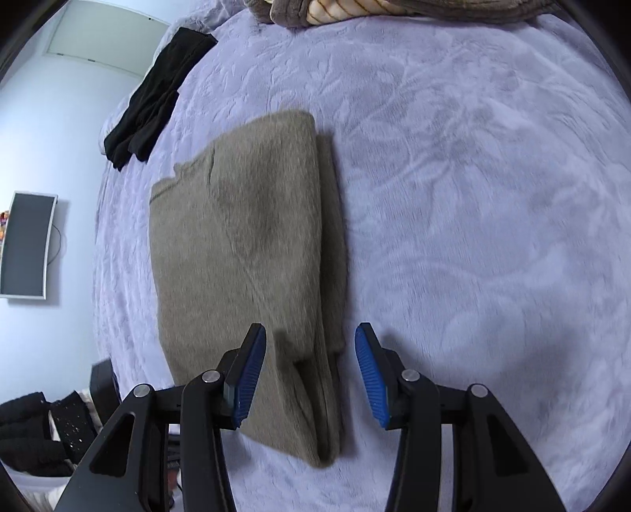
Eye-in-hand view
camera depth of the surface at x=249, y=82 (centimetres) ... 21.6
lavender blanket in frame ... true
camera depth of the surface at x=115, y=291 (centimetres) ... 41.7
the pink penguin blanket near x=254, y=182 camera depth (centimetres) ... not in the image
